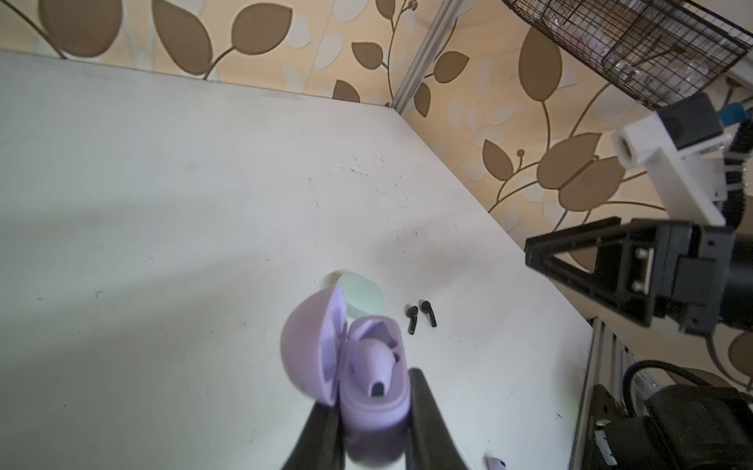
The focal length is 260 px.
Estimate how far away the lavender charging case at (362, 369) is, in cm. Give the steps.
True size ≈ 2.8 cm
Edge pixels: (320, 403), (401, 340)
Size in pixels = √((401 − 320)² + (403 − 340)²) = 103 px
Depth = focal length × true size ÷ size in pixels = 260 × 2.8 ÷ 103 = 7.1 cm
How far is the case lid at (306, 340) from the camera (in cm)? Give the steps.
True size ≈ 1.8 cm
Edge pixels: (281, 337), (341, 346)
Size in pixels = √((341 − 281)² + (346 − 337)²) = 61 px
Depth = focal length × true size ÷ size in pixels = 260 × 1.8 ÷ 61 = 7.7 cm
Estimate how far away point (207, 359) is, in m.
0.211
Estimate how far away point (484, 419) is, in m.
0.297
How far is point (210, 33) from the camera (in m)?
0.412
